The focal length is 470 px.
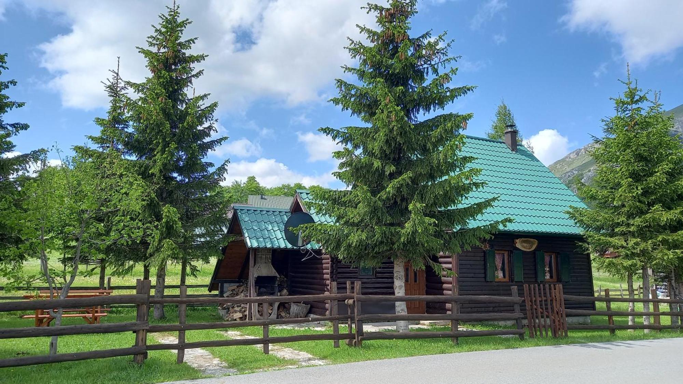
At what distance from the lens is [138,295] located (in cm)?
840

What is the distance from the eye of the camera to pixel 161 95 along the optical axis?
55.2 feet

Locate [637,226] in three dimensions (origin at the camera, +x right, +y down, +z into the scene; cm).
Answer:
(929, 108, 1472)

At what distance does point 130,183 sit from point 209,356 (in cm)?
596

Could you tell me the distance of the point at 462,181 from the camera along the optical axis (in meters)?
11.2

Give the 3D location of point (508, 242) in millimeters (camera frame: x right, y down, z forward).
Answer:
(6149, 1859, 17234)

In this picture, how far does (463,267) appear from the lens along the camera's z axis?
53.4 feet

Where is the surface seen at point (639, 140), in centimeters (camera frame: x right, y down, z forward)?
(957, -166, 1502)

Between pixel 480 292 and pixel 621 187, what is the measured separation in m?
5.72

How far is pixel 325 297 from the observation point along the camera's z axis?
10.5 m

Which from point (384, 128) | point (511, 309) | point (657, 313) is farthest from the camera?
point (511, 309)

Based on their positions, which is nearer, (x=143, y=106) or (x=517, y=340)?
(x=517, y=340)

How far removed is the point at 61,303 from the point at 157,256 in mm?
8069

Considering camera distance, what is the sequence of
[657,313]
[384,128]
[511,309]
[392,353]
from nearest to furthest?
1. [392,353]
2. [384,128]
3. [657,313]
4. [511,309]

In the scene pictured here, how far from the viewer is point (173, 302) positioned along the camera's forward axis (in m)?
9.09

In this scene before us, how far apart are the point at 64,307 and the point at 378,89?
26.8 feet

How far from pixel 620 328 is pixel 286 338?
1013 centimetres

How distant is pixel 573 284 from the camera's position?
18656 millimetres

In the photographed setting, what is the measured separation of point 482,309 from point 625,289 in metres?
26.6

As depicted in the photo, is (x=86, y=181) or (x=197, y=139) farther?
(x=197, y=139)

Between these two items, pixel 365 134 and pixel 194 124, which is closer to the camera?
pixel 365 134

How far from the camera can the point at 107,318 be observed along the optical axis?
17.3 m

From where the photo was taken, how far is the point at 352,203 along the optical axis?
12.1 meters
